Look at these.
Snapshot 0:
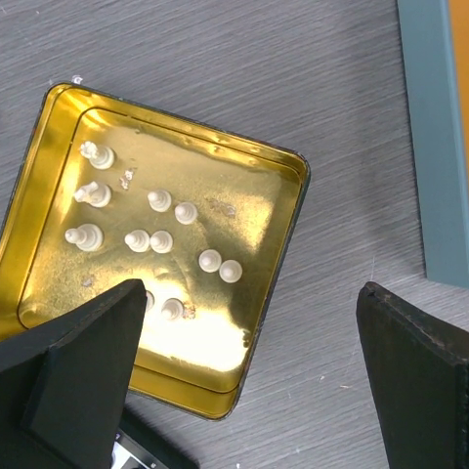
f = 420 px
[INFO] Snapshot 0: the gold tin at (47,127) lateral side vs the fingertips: left
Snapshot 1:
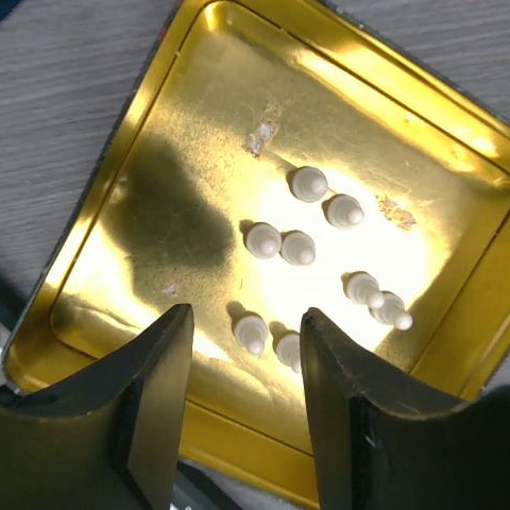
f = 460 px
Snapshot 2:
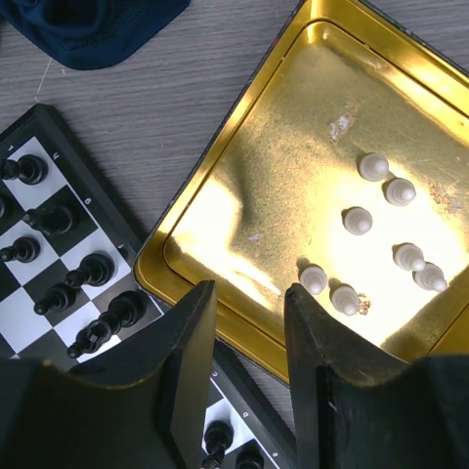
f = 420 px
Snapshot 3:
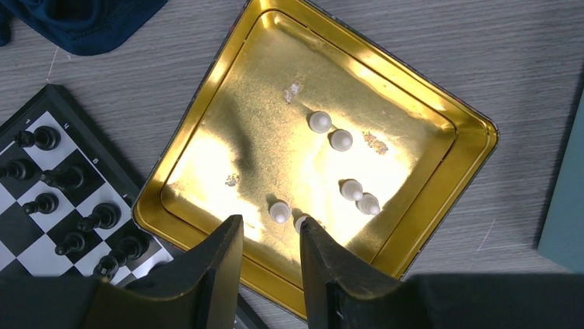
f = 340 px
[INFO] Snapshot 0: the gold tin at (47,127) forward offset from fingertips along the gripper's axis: 14.5 centimetres
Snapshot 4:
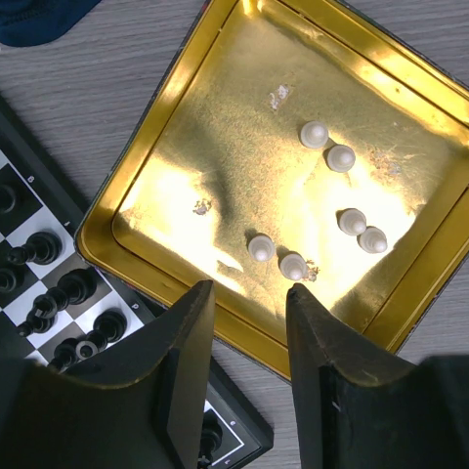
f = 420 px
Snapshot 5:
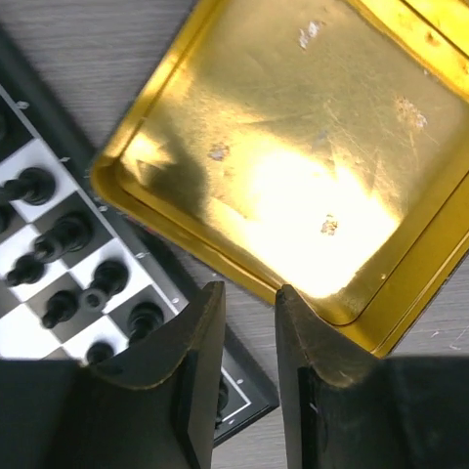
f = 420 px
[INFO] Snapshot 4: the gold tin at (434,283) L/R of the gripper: right
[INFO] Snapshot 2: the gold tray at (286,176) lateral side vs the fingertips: right
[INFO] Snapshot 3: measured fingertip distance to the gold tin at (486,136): 15.2 centimetres
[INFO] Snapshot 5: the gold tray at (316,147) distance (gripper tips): 11.9 centimetres
